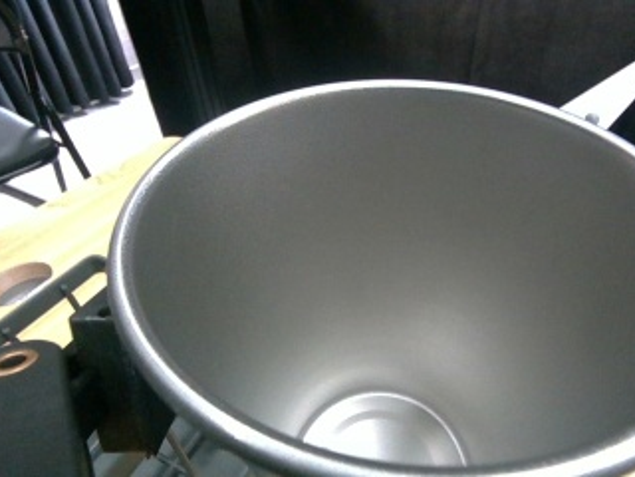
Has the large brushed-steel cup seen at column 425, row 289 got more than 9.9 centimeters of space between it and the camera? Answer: Yes
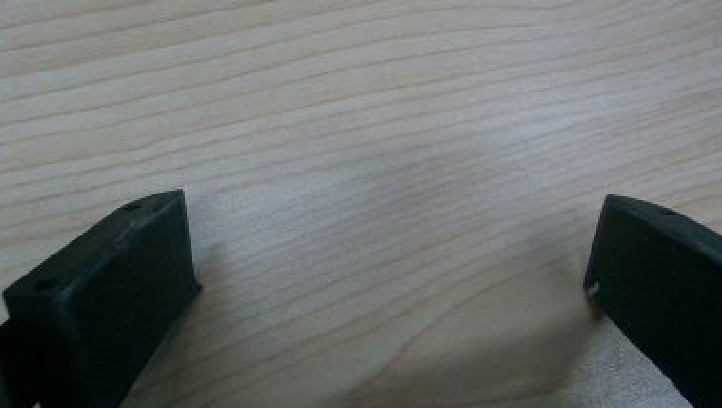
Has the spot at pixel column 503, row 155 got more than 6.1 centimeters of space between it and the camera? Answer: Yes
